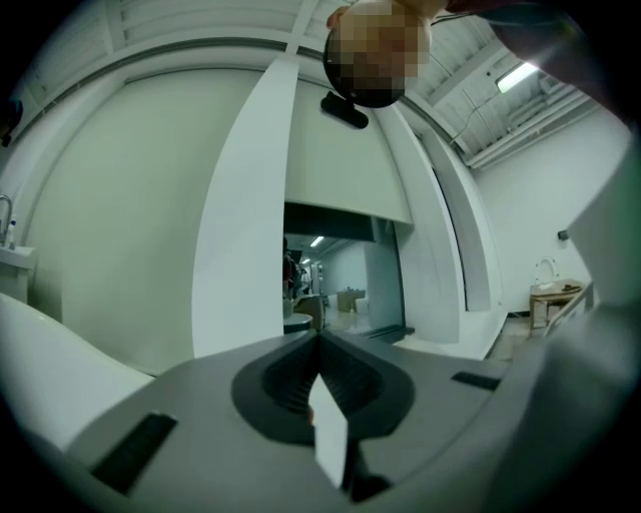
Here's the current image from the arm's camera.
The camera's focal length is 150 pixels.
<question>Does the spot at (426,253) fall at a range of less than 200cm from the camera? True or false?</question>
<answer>True</answer>
